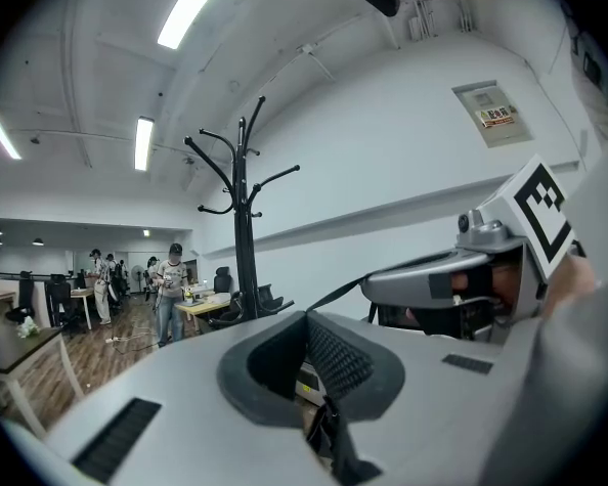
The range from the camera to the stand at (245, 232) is 0.43 m.
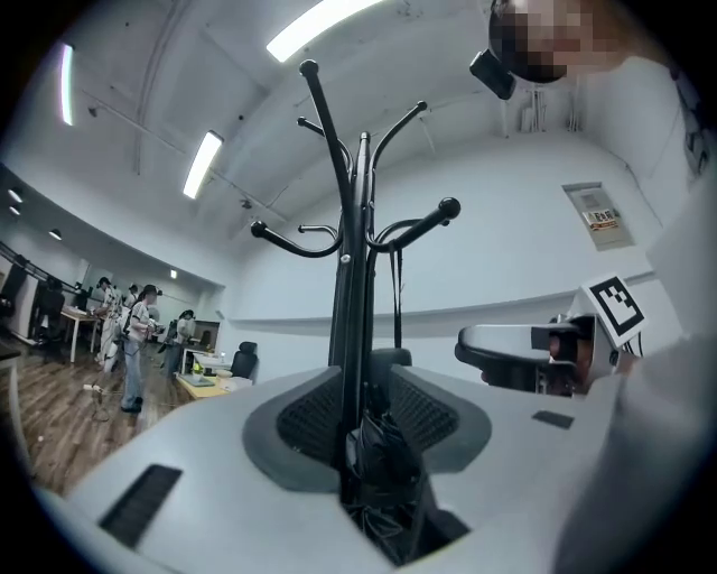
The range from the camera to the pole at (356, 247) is 0.20 m.
